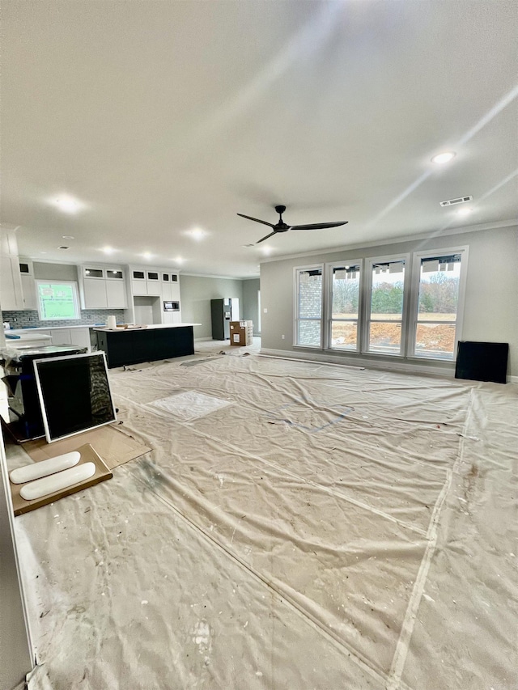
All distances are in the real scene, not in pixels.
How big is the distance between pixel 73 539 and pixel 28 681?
0.66m

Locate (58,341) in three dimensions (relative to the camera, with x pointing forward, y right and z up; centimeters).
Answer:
(679, -506, 8)

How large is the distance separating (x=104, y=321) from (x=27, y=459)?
657 cm

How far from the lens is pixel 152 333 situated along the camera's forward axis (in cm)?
667

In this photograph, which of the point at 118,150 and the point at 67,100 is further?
the point at 118,150

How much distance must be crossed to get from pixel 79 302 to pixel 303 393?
689cm

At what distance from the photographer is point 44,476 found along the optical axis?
1.96m

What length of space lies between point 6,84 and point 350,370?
17.8 feet

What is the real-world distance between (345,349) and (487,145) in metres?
4.38

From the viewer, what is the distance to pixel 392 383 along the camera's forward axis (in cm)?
445

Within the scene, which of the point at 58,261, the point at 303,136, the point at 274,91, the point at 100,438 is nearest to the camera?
the point at 274,91

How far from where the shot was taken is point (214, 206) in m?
3.57

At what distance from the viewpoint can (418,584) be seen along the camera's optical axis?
4.09 ft

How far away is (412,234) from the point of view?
5.09m

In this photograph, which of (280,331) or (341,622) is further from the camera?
(280,331)

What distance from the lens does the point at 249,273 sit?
10.1 meters

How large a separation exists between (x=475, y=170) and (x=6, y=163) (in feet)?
14.5

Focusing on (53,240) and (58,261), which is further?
(58,261)

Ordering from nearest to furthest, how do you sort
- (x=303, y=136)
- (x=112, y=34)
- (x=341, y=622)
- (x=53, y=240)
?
(x=341, y=622)
(x=112, y=34)
(x=303, y=136)
(x=53, y=240)

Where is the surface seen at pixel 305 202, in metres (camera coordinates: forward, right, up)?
(3.53, 0.61, 1.87)

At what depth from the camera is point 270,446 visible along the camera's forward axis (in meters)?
2.49

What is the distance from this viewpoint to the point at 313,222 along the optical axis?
4.33 meters

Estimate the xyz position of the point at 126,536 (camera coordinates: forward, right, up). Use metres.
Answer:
(1.52, -0.75, -1.08)
